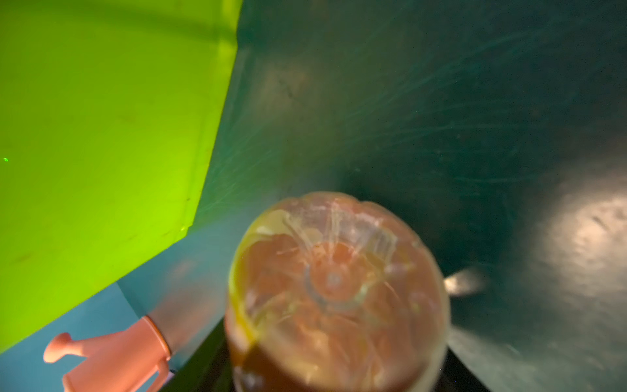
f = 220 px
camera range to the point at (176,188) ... 13 cm.
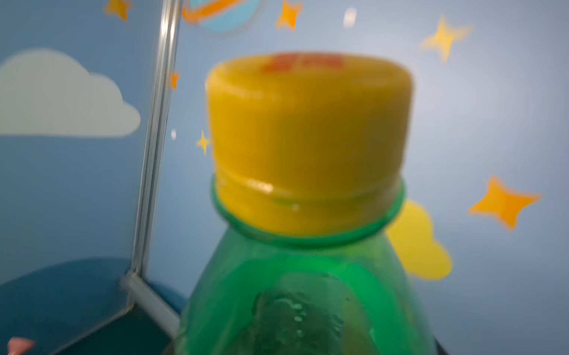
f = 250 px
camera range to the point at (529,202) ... 33 cm.
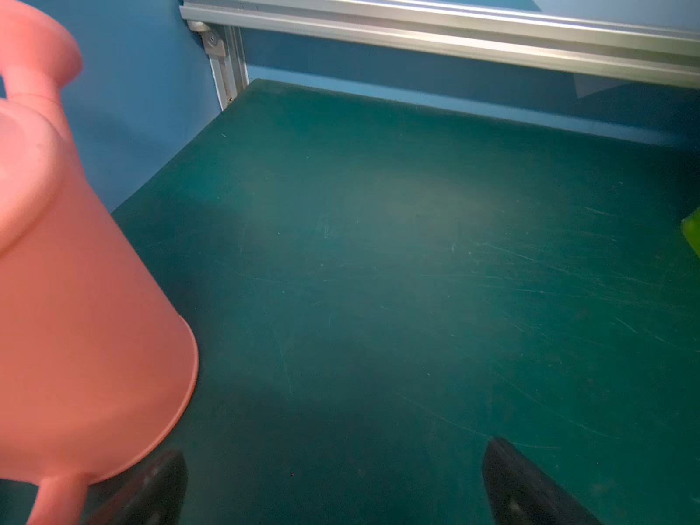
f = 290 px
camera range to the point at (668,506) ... 14 cm.
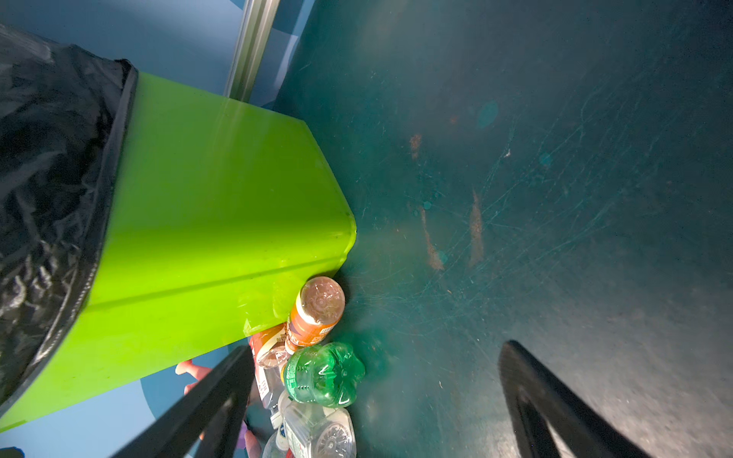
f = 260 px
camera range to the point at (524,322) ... 18 cm.
